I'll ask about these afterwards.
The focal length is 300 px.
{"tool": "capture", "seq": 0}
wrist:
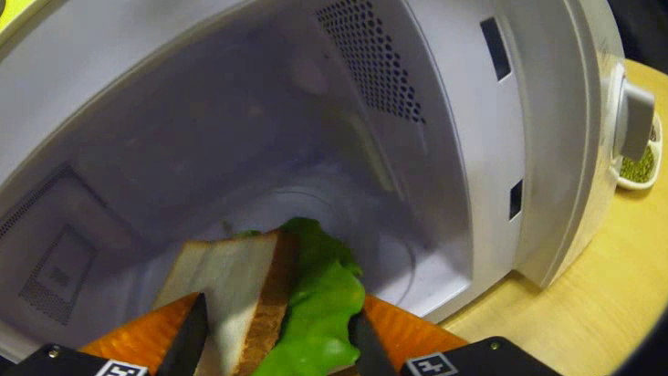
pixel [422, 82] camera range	8.6 cm
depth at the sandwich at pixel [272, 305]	10.7 cm
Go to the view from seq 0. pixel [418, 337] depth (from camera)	9.3 cm
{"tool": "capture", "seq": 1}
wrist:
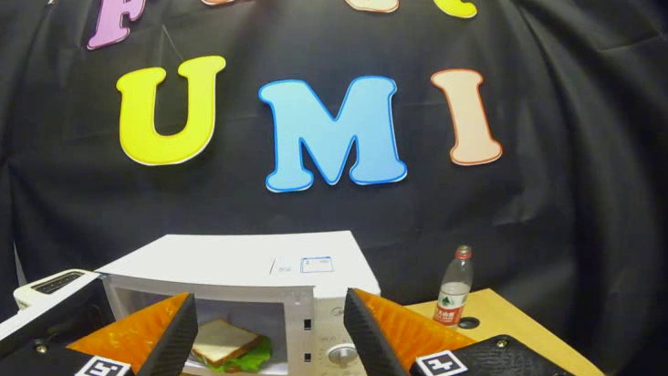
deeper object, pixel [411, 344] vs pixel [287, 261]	pixel [287, 261]
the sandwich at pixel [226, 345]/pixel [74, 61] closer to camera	the sandwich at pixel [226, 345]
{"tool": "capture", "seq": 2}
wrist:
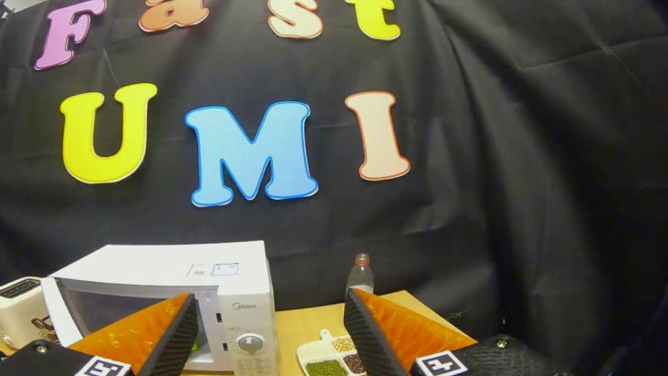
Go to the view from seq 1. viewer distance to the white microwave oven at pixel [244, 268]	40.0 cm
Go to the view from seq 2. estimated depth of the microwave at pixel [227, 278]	42.7 cm
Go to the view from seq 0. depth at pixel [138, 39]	4.5 cm
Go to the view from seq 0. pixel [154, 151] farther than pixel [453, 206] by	15.3 cm
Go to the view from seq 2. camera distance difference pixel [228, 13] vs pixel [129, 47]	9.8 cm
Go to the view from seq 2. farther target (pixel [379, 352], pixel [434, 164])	pixel [434, 164]
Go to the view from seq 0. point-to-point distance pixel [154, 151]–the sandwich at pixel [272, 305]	25.7 cm
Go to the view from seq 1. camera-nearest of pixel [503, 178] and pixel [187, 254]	pixel [187, 254]
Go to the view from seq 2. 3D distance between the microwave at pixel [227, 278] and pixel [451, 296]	76.4 cm
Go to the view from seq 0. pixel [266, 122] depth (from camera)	29.0 cm
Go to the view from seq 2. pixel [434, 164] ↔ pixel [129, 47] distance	103.3 cm
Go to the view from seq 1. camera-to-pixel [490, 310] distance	59.5 cm
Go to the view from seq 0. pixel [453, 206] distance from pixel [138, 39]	12.7 cm
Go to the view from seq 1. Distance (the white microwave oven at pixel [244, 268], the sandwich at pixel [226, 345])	15.6 cm
